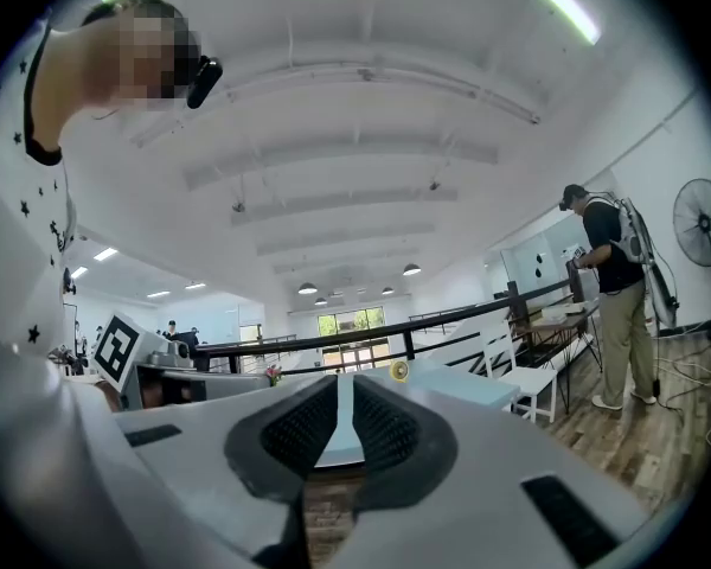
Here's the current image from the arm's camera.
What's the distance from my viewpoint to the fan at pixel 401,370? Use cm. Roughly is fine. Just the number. 64
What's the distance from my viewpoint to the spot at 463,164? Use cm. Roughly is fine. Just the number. 302
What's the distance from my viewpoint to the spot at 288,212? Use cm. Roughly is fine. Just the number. 361
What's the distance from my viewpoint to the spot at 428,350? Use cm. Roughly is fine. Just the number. 135
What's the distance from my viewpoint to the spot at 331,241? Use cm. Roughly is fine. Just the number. 511
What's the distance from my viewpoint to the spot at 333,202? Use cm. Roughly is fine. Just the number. 375
